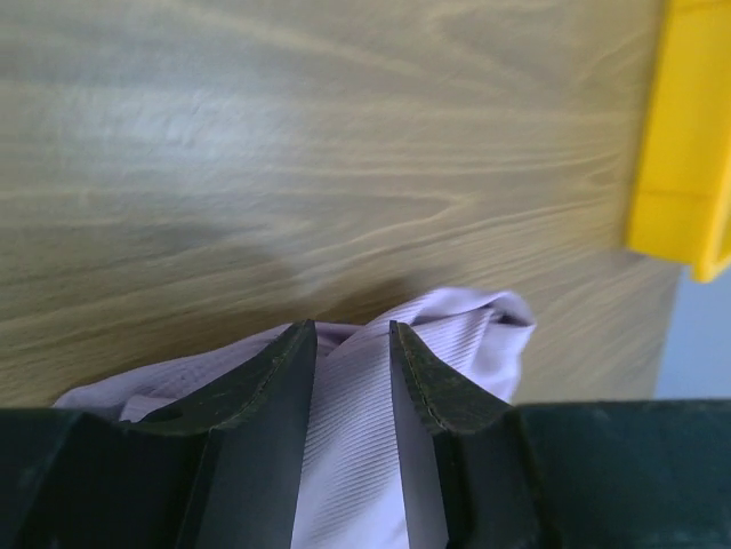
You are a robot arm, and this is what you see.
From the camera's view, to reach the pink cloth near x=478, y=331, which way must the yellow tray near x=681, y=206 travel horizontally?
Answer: Left
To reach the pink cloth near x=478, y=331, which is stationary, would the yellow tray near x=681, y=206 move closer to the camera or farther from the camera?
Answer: Closer
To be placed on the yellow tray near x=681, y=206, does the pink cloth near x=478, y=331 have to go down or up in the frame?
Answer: Up
